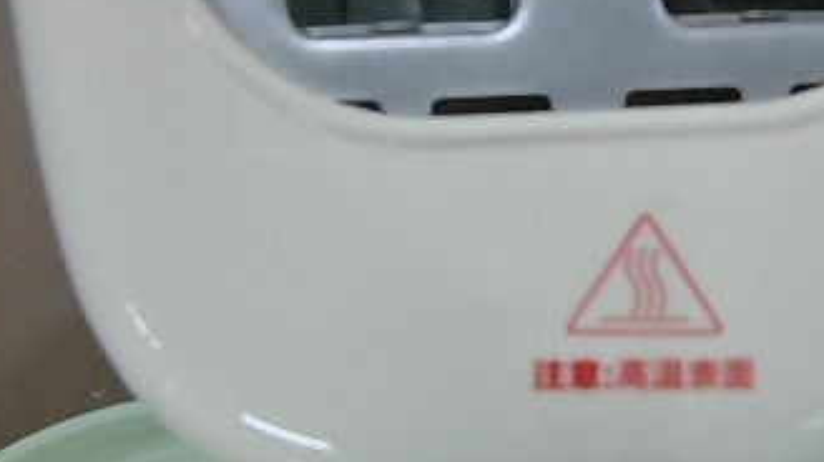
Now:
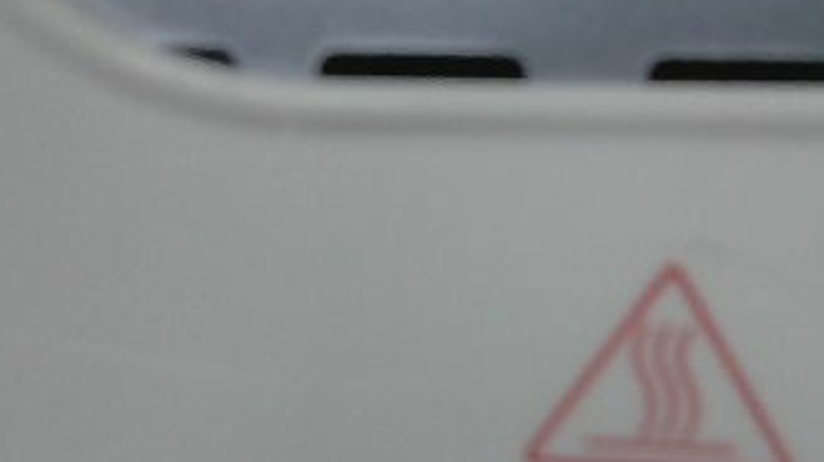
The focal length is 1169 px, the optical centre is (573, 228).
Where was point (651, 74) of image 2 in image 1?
[626, 101]
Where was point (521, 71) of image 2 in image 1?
[550, 104]
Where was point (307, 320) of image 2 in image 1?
[435, 255]
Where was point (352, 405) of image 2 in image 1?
[463, 304]
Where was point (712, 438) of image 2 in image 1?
[674, 313]
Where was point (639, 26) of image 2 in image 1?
[617, 73]
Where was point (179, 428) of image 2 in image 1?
[363, 323]
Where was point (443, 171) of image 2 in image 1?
[509, 165]
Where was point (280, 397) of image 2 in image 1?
[421, 302]
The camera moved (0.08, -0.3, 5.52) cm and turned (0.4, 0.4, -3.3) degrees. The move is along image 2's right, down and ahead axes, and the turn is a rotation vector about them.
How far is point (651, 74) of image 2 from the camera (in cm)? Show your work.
Same point in image 1: (626, 101)
Lens distortion: small
Without the rotation = (626, 101) rotated by (-0.4, -0.4, 3.3) degrees = (625, 112)
Disparity in y = 112 - 74 = 38 px
Pixels from centre = 112 - 228 = -116 px
Depth = (focal length × move down - pixels from centre × move ahead) / disparity = (1169 × (-0.3) - (-116) × 5.52) / 38 = (-350.7 - (-640.32)) / 38 = 289.62 / 38 = 7.6 cm
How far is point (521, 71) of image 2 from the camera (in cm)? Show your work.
Same point in image 1: (550, 104)
Lens distortion: small
Without the rotation = (550, 104) rotated by (-0.4, -0.4, 3.3) degrees = (549, 111)
Disparity in y = 111 - 71 = 40 px
Pixels from centre = 111 - 228 = -117 px
Depth = (focal length × move down - pixels from centre × move ahead) / disparity = (1169 × (-0.3) - (-117) × 5.52) / 40 = (-350.7 - (-645.84)) / 40 = 295.14 / 40 = 7.4 cm
